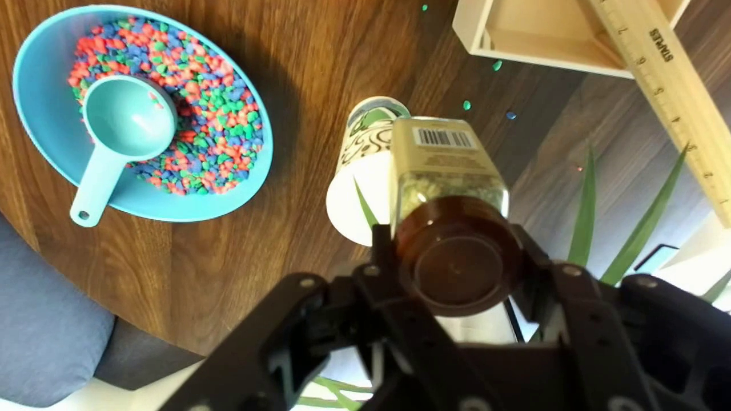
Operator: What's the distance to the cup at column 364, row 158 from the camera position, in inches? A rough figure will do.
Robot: 11 in.
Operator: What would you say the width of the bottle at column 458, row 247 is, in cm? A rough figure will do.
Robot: 4 cm.
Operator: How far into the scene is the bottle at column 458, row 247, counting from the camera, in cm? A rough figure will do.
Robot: 14 cm.
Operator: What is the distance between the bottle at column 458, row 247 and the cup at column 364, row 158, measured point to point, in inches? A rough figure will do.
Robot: 6 in.
